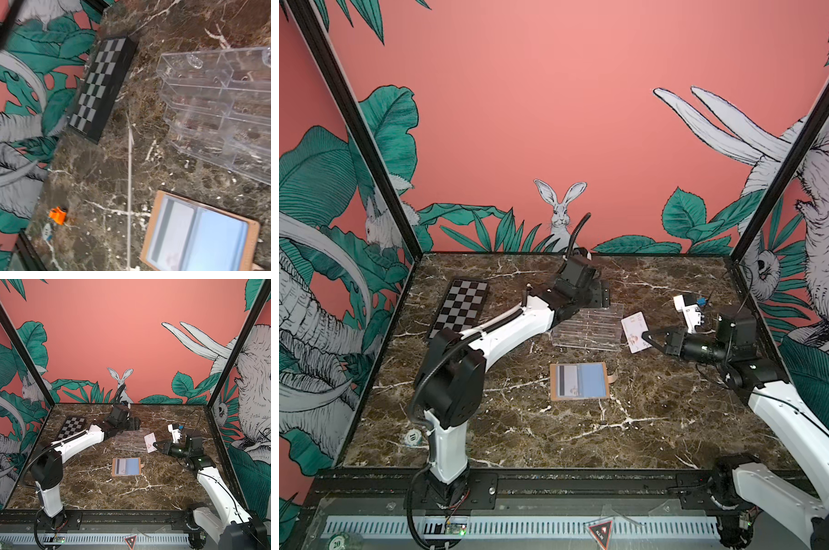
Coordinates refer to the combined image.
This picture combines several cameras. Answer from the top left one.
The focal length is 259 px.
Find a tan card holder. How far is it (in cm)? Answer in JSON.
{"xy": [247, 259], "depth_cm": 28.3}
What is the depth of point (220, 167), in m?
0.348
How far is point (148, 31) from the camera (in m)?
0.588
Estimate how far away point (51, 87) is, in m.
0.817
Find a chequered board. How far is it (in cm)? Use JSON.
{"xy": [102, 87], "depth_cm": 60.3}
